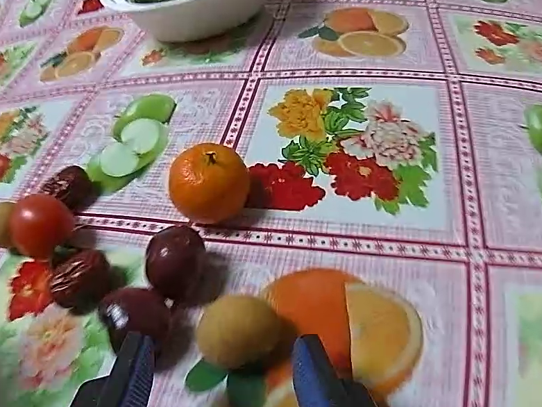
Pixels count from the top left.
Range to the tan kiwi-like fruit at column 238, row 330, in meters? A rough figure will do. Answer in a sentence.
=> The tan kiwi-like fruit at column 238, row 330 is at a depth of 0.14 meters.
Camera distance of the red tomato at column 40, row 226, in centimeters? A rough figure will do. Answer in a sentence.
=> The distance between the lens and the red tomato at column 40, row 226 is 19 centimeters.
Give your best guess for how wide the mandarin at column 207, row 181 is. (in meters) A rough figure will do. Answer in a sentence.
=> The real width of the mandarin at column 207, row 181 is roughly 0.04 meters.
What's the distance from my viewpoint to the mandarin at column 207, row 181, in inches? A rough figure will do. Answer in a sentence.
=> The estimated depth of the mandarin at column 207, row 181 from the camera is 7 inches.
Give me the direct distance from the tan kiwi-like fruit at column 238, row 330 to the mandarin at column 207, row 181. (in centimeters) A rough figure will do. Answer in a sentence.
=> Going straight from the tan kiwi-like fruit at column 238, row 330 to the mandarin at column 207, row 181 covers 7 centimeters.
